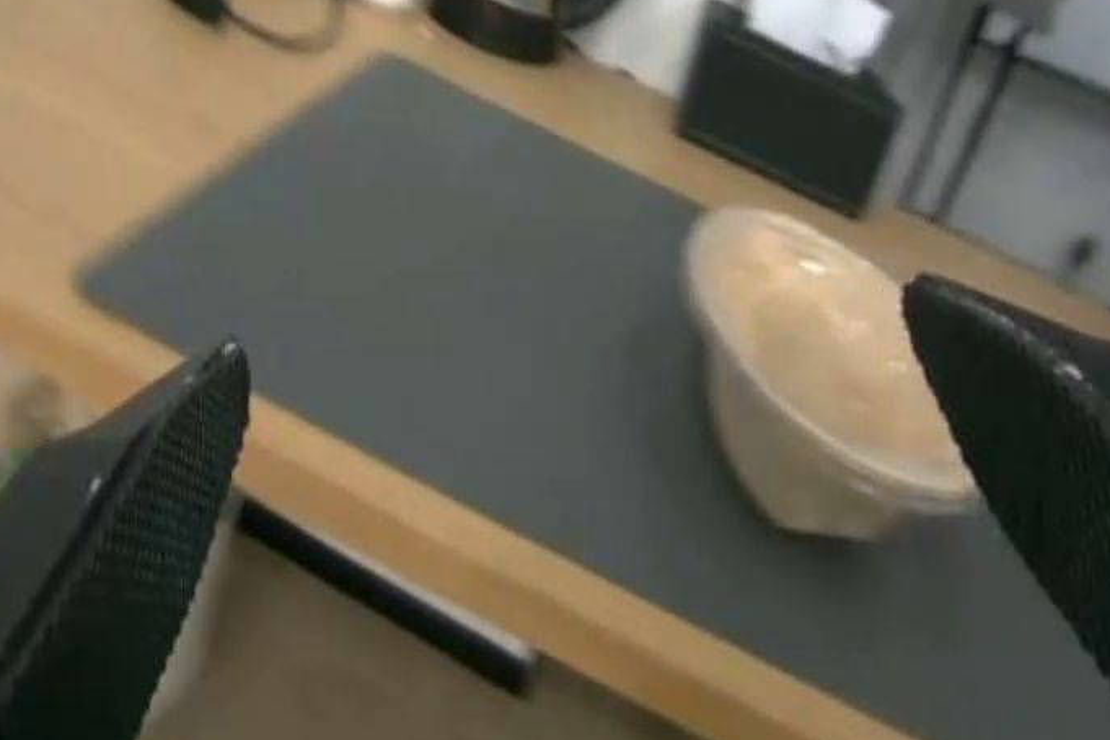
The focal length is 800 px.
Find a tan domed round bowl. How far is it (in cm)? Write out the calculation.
Pixel: (815, 383)
Edges: (751, 207), (872, 538)
Span in pixels = √((872 - 751)² + (538 - 207)²) = 352 px
True span ≈ 16.8 cm
Depth = focal length × true span / span in pixels = 800 × 16.8 / 352 = 38.2 cm
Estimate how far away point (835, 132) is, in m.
0.741
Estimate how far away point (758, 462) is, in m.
0.338
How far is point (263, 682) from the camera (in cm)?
109.5
